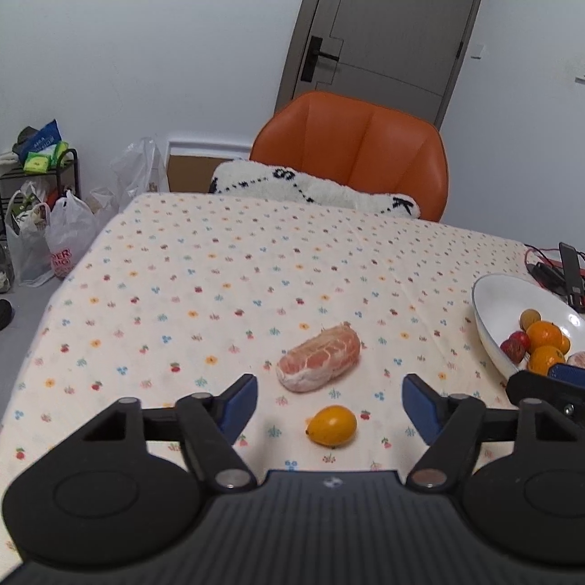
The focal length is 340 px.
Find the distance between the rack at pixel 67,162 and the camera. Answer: 114.0 centimeters
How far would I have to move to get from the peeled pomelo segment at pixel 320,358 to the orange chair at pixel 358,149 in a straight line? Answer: 71.3 centimeters
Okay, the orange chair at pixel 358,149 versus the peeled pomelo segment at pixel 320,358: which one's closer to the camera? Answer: the peeled pomelo segment
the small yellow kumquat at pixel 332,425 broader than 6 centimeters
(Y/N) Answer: N
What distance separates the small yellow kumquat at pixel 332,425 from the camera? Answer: 18.3 centimeters
